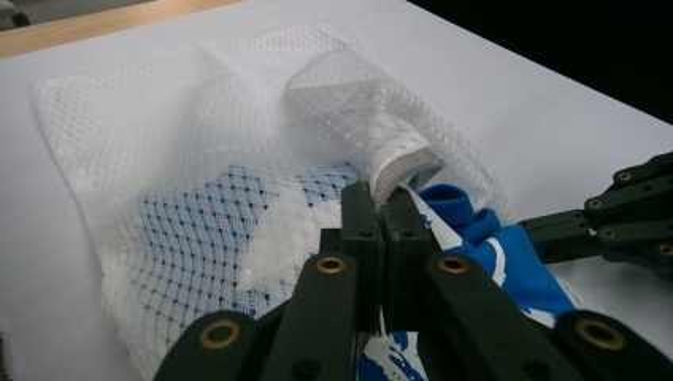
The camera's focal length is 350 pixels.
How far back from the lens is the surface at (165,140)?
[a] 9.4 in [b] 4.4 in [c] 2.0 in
a
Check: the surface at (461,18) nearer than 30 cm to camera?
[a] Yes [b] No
b
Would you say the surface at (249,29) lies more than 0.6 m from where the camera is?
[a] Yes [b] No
b
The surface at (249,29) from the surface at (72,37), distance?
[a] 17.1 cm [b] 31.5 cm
a
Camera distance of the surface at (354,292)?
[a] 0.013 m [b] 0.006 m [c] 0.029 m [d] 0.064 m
d
